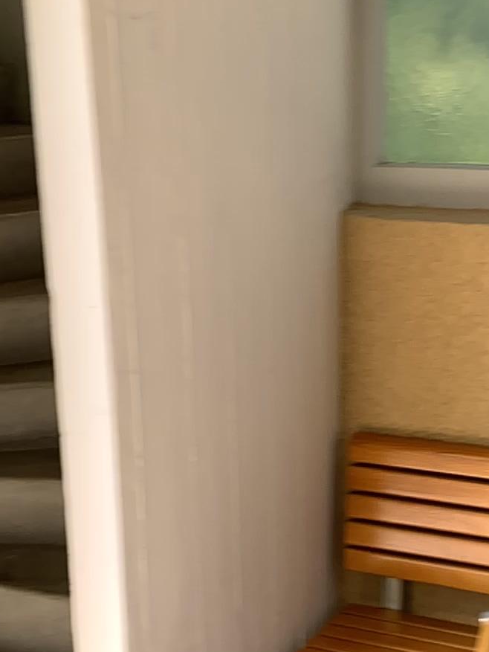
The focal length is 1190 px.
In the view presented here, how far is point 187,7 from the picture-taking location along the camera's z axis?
1927 millimetres

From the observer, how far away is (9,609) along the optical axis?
279 cm

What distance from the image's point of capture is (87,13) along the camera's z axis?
5.90 feet

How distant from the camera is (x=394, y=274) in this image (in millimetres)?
2457

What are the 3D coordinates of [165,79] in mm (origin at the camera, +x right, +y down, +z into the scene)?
(-122, -383, 1907)

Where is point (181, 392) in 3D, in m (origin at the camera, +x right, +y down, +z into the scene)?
(-0.11, 0.11, 2.04)

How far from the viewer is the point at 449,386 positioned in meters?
2.47

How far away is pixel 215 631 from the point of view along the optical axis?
7.24 feet

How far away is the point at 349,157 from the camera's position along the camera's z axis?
98.3 inches

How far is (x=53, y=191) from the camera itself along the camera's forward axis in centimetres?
193

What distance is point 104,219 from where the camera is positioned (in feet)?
6.15
